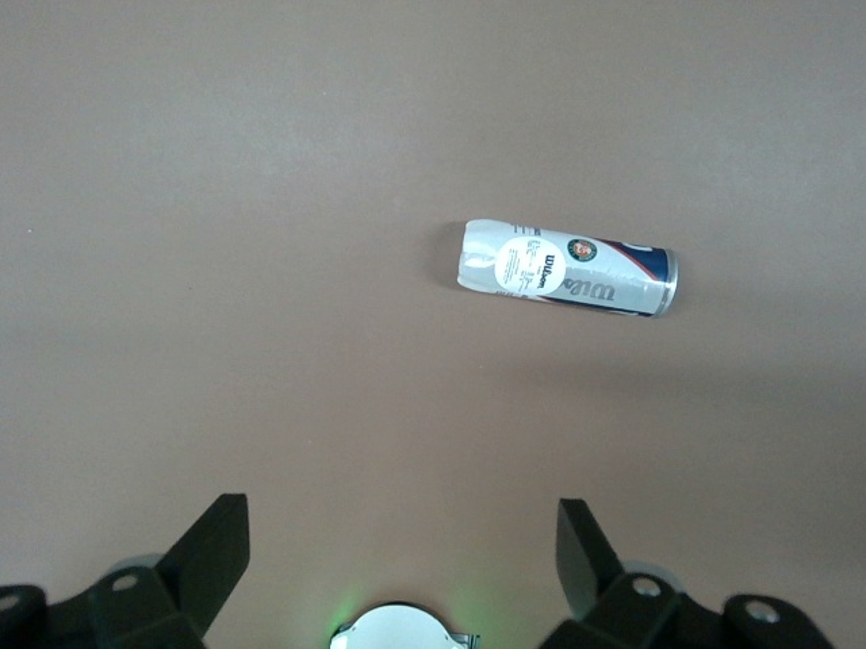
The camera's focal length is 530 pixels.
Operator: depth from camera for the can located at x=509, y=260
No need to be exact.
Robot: 52 cm
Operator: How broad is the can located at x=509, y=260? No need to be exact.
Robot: 7 cm
